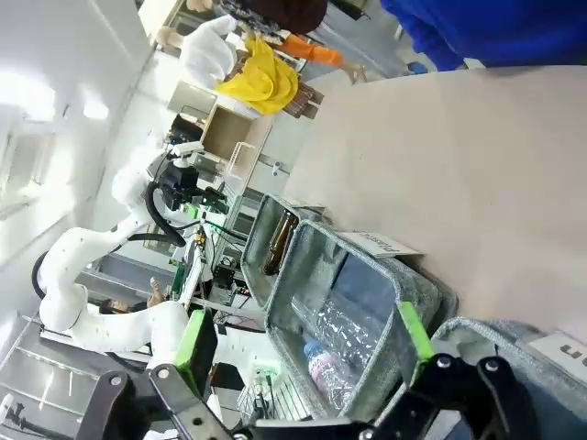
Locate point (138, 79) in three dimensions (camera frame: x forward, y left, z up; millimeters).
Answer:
(4884, 2659, 2509)

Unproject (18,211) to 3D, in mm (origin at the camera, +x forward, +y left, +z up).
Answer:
(2344, 2571, 139)

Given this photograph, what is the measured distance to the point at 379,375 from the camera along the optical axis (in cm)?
33.5

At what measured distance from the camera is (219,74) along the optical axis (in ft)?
7.311

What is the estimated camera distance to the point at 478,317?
32.3 cm

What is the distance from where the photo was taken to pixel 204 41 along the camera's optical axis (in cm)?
205.3

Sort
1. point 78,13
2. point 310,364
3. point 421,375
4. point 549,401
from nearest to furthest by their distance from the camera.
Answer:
point 421,375, point 549,401, point 310,364, point 78,13

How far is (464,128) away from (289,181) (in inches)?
25.32

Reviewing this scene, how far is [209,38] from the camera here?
206.1cm

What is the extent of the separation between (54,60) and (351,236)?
2995 mm

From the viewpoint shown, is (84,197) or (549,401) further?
(84,197)

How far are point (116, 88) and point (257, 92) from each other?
2.901m

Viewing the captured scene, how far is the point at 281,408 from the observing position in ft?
2.816

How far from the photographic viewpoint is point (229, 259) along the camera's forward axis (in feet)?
8.713

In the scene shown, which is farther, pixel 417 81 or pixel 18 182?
pixel 18 182

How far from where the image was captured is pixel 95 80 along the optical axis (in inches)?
122.58

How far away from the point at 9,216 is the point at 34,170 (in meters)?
0.517

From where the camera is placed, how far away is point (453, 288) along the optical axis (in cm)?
37.0

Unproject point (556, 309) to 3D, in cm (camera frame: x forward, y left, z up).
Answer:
(24.0, -24.9, -7.9)

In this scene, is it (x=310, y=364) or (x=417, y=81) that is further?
(x=417, y=81)

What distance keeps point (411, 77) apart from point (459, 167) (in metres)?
0.269

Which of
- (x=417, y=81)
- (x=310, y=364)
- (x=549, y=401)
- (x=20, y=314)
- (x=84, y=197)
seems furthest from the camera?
(x=84, y=197)

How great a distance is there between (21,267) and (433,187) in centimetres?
376.7
